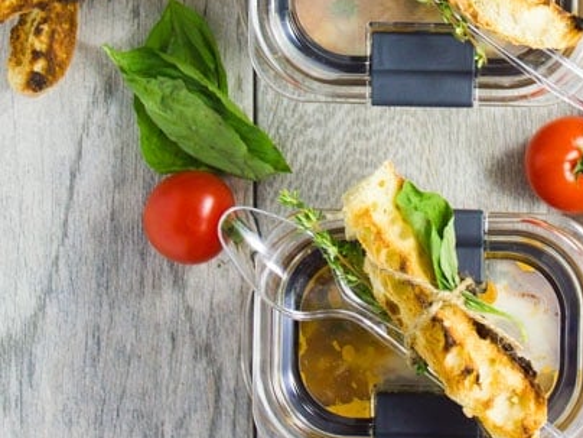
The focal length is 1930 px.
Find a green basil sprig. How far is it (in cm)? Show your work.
Position in the image: (191, 101)
Endpoints: (149, 33), (251, 179)
Size in pixels = sqrt((251 - 149)^2 + (179 - 33)^2) = 178 px
Physical size: about 8.0 cm
Distance = focal length * physical size / size in pixels = 1930 * 8.0 / 178 = 86.7 cm
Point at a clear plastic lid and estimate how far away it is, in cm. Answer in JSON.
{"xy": [373, 7], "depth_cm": 85.9}
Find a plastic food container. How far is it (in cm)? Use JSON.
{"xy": [388, 395], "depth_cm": 85.8}
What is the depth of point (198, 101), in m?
0.86
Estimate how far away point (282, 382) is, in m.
0.87
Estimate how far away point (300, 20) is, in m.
0.86
